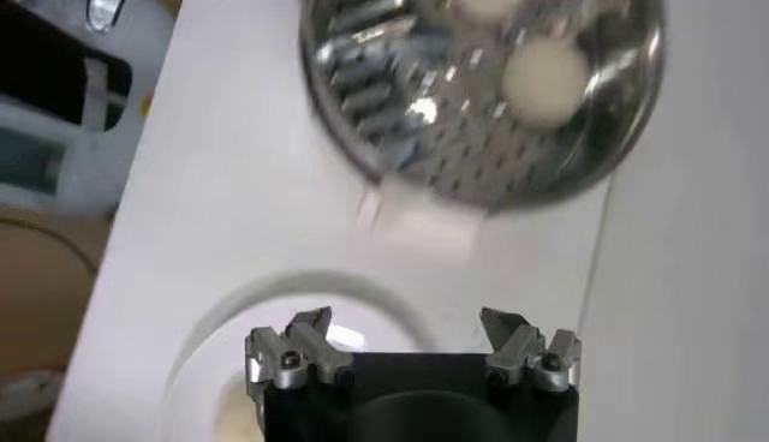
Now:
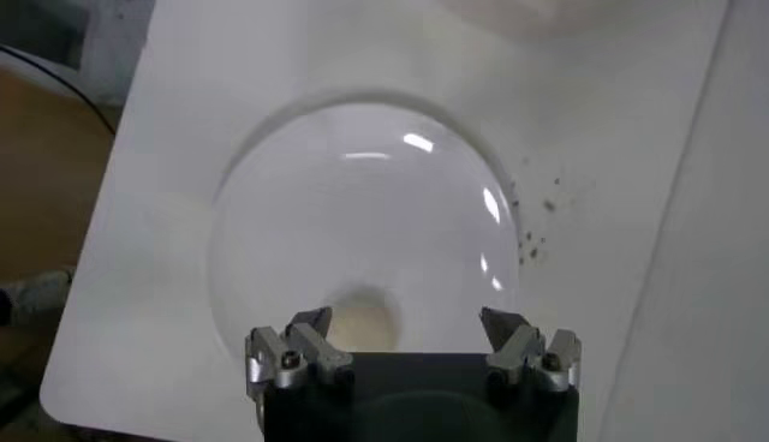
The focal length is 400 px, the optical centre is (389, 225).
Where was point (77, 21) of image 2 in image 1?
[54, 150]
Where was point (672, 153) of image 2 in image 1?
[578, 294]
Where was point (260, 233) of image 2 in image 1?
[210, 410]
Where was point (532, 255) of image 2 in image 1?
hidden
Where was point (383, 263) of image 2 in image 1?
hidden
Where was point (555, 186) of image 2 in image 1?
[476, 336]
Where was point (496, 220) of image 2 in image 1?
hidden
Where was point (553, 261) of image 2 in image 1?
hidden
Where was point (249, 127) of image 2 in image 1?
[199, 315]
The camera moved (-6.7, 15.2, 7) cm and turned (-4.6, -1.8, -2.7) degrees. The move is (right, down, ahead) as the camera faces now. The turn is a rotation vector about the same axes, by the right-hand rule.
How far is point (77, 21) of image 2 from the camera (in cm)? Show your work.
Match in image 1: (54, 150)
Lens distortion: small
Corrected for the turn = (54, 150) rotated by (4.6, 1.8, 2.7) degrees = (73, 103)
Parallax in y = 103 - 21 = 82 px
Pixels from centre = 103 - 225 = -122 px
Depth = (focal length * move down - pixels from centre * move ahead) / parallax = (400 * 15.2 - (-122) * 7) / 82 = (6080 - (-854)) / 82 = 6934 / 82 = 84.6 cm
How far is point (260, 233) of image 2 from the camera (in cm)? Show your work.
Match in image 1: (210, 410)
Lens distortion: small
Corrected for the turn = (210, 410) rotated by (4.6, 1.8, 2.7) degrees = (223, 362)
Parallax in y = 362 - 233 = 129 px
Pixels from centre = 362 - 225 = 137 px
Depth = (focal length * move down - pixels from centre * move ahead) / parallax = (400 * 15.2 - 137 * 7) / 129 = (6080 - 959) / 129 = 5121 / 129 = 39.7 cm
